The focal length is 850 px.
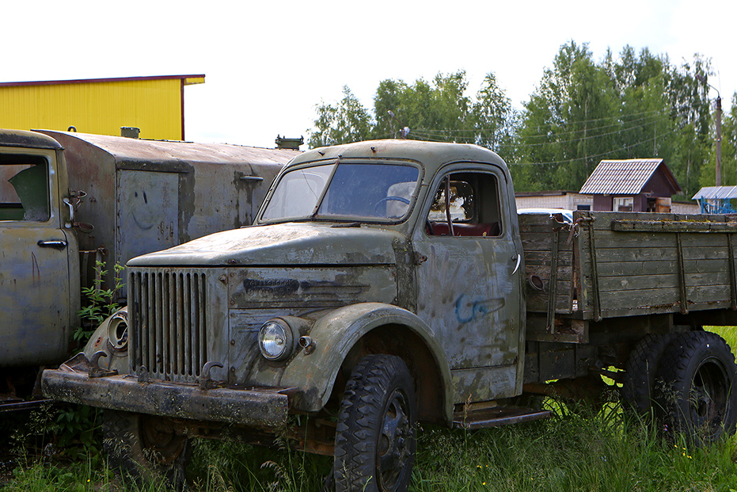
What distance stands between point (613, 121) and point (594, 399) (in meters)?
42.8

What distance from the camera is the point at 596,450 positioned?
5.49 metres

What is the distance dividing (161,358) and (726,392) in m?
4.48

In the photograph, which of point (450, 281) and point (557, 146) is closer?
point (450, 281)

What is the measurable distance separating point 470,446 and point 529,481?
0.77 metres

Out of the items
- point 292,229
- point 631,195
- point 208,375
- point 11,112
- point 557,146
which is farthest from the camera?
point 557,146

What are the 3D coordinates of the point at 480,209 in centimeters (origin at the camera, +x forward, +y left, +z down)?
(560, -75, -24)

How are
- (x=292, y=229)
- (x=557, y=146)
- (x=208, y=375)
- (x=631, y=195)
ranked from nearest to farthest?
(x=208, y=375) < (x=292, y=229) < (x=631, y=195) < (x=557, y=146)

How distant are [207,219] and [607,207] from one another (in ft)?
105

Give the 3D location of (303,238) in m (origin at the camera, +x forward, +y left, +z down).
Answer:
(4.56, 0.35, -0.04)

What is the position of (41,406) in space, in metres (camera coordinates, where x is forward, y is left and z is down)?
(5.62, 2.16, 1.06)

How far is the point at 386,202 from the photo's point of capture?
519cm

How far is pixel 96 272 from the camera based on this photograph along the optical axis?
20.5 ft

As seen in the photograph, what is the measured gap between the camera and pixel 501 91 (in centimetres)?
5595

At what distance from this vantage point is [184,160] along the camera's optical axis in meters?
6.96

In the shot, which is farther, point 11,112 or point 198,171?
point 11,112

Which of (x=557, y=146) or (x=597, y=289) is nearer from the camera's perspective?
(x=597, y=289)

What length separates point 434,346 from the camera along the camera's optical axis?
15.3 ft

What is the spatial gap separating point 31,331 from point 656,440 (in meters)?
4.40

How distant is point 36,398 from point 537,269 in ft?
11.4

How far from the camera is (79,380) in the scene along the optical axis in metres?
4.61

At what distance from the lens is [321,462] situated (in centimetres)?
528

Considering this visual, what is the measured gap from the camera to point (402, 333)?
4.74 metres
